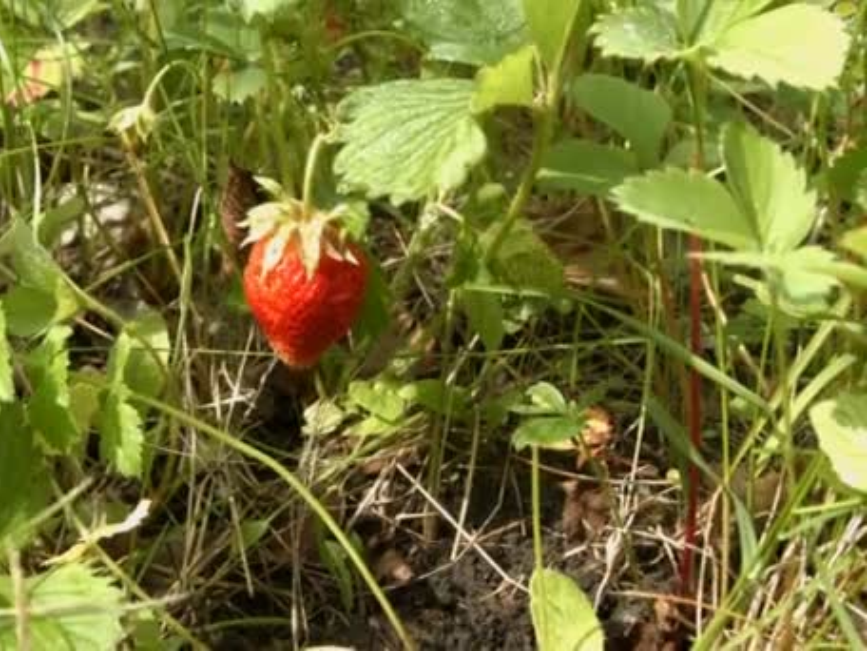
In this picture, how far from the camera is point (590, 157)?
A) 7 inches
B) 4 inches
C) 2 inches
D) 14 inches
D) 14 inches

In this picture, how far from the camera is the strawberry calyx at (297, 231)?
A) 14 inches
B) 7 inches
A) 14 inches

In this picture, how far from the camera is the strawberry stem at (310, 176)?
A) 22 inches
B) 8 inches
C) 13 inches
C) 13 inches

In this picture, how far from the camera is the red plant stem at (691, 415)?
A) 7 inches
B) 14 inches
B) 14 inches

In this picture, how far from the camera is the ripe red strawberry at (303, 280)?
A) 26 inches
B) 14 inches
B) 14 inches

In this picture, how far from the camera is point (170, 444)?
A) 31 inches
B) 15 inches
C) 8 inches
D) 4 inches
B) 15 inches

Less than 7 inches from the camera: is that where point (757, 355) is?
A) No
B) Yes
A) No

